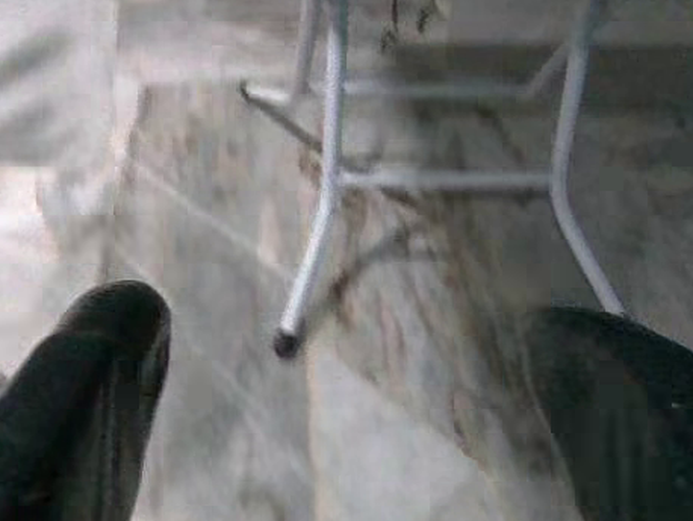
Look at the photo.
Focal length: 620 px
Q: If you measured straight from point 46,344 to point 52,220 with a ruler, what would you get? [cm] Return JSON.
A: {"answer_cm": 93.4}
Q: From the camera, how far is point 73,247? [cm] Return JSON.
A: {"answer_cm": 88.2}
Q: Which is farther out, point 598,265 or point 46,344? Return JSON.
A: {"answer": "point 598,265"}
